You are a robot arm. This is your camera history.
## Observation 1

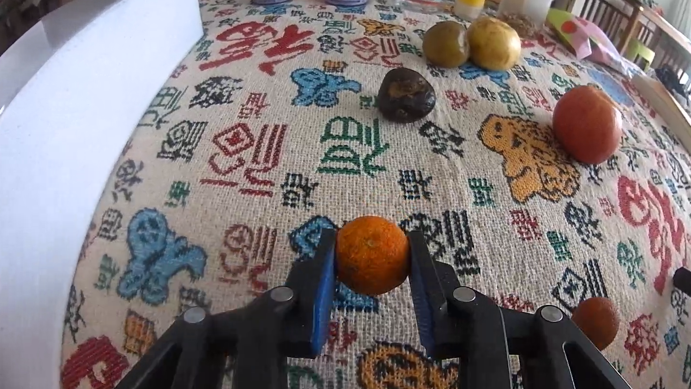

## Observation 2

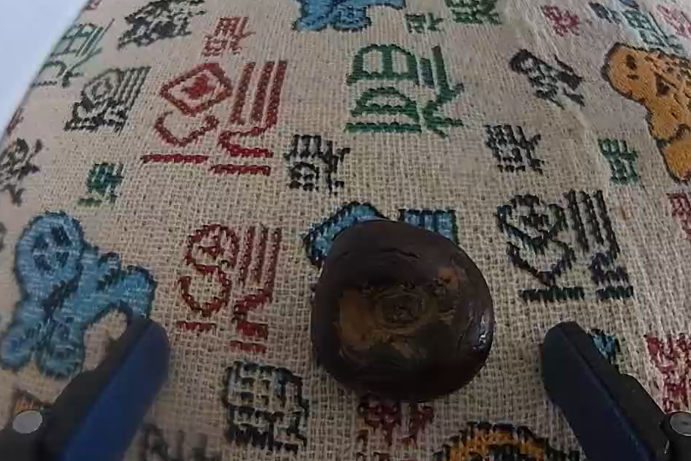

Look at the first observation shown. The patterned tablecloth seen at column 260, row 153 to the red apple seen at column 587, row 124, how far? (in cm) 23.7 cm
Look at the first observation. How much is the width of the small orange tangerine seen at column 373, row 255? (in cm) 2.6 cm
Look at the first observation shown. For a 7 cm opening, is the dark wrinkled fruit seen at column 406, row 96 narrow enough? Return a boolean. True
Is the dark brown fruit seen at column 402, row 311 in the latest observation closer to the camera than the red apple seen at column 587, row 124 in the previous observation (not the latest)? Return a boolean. True
